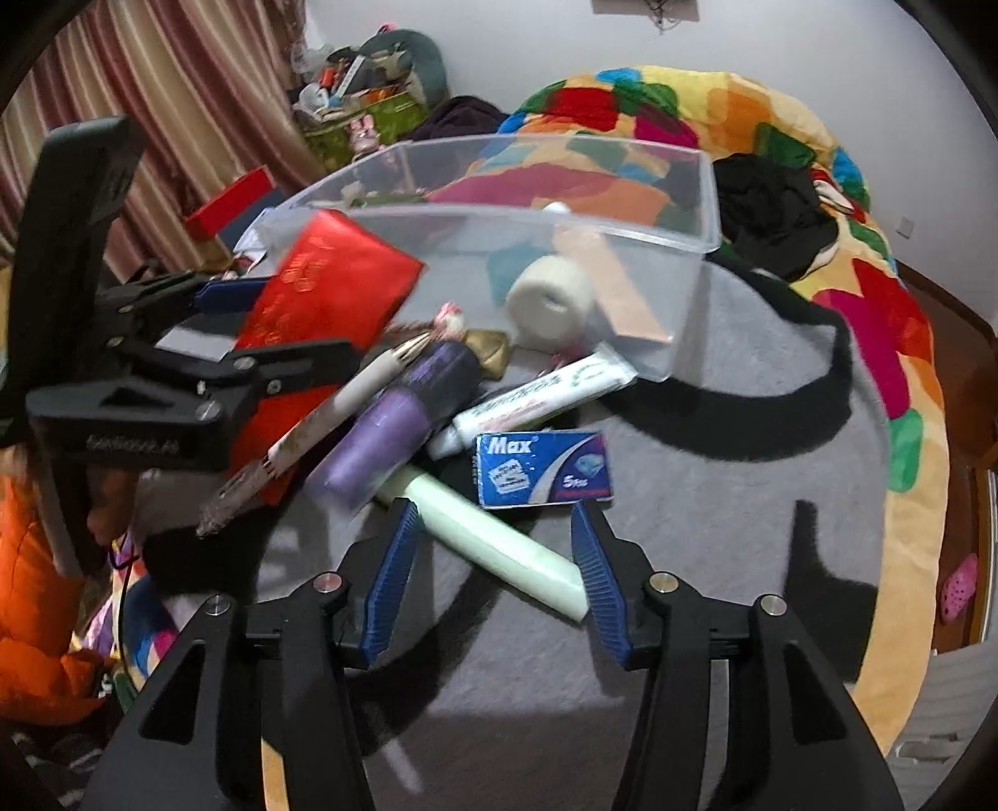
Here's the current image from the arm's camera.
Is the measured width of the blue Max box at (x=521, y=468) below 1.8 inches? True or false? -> true
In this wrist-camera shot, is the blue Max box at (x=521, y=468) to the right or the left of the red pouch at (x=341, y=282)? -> right
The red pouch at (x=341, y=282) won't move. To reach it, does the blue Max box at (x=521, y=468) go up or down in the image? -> up
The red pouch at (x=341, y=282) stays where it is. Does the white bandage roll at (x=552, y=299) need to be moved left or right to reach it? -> left
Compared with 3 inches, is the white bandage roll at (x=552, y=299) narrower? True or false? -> true
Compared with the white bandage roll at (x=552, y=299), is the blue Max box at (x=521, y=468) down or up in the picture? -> down
